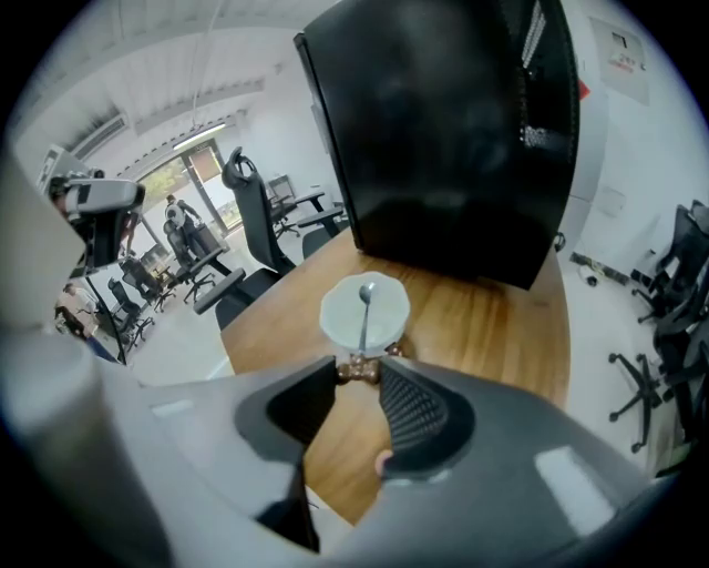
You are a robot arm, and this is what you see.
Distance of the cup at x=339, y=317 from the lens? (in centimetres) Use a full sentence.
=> The cup at x=339, y=317 sits 19.0 centimetres from the camera.
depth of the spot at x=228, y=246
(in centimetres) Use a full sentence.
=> The spot at x=228, y=246 sits 367.2 centimetres from the camera.
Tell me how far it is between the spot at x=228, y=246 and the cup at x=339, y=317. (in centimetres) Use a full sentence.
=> distance from the spot at x=228, y=246 to the cup at x=339, y=317 is roughly 488.8 centimetres
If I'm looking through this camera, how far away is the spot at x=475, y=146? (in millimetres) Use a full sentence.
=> Measured from the camera, the spot at x=475, y=146 is 139 millimetres away.
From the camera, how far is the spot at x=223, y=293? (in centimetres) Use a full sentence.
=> In this image, the depth of the spot at x=223, y=293 is roughly 49.4 centimetres.
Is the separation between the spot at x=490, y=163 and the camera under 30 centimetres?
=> Yes
